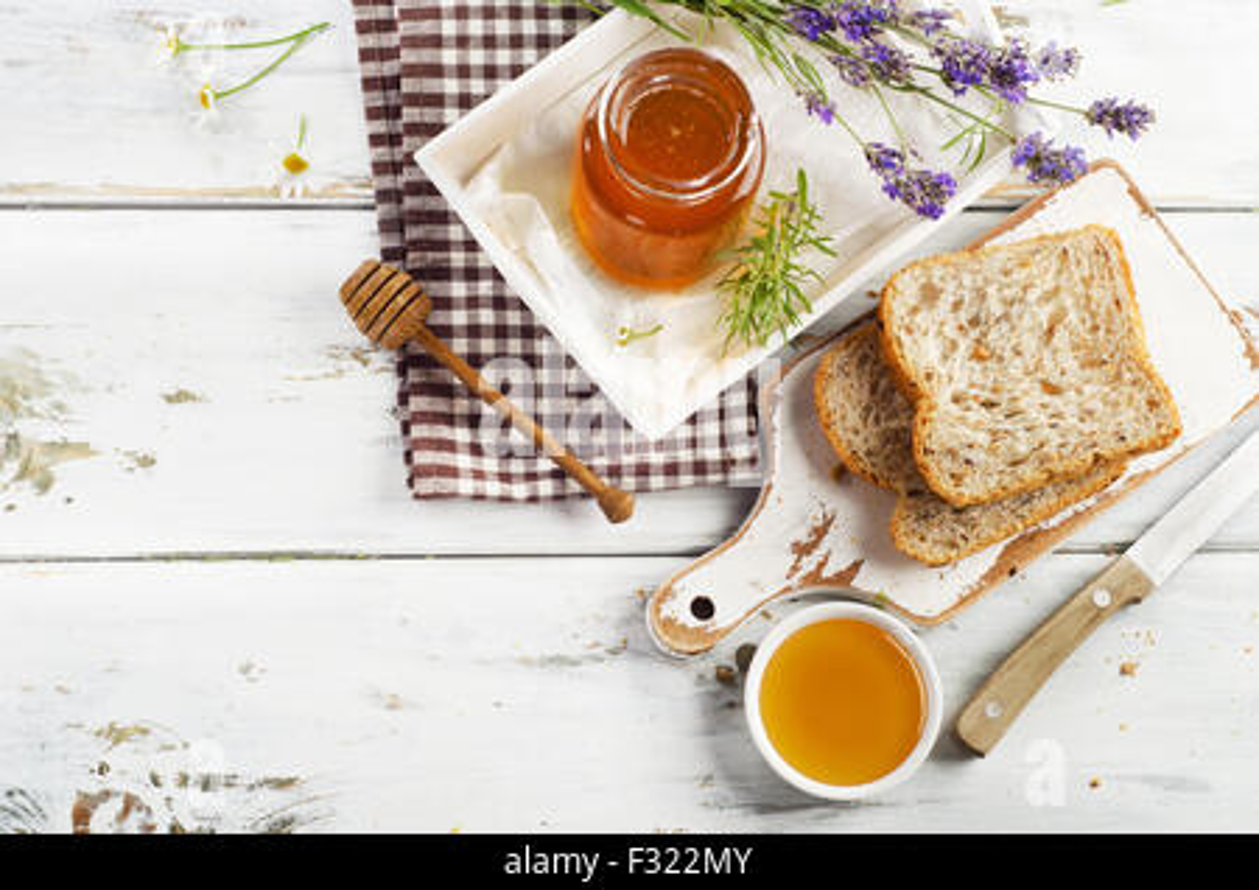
Please estimate the real-world length of the wooden honey dipper, taking its longest visible dimension. Answer: ~15.1 cm
Planning a pinch grasp on the white ceramic bowl: how wide is it? Answer: ~8.2 cm
I'm curious how wide the slice of bread at pixel (x=1022, y=365) is. Answer: ~11.9 cm
More than 10 cm wide: is that true of the glass jar of honey? Answer: No
Report the depth value at the slice of bread at pixel (x=1022, y=365). Answer: ~72.8 cm
